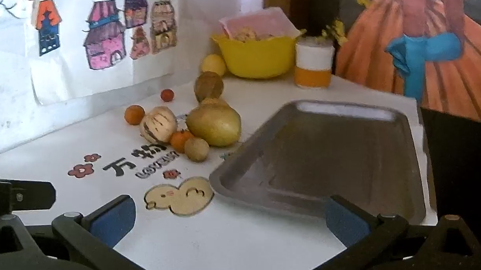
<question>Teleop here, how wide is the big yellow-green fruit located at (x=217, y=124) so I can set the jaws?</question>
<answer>Around 6.5 centimeters</answer>
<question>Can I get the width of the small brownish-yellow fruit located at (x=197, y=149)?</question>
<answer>Around 2.8 centimeters</answer>
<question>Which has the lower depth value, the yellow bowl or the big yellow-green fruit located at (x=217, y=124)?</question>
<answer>The big yellow-green fruit</answer>
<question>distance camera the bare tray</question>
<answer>Around 35.1 centimeters</answer>
